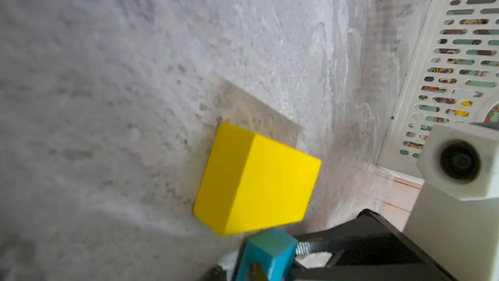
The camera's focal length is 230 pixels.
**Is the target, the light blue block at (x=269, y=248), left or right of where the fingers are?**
right

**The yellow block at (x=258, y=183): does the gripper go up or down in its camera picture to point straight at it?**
up

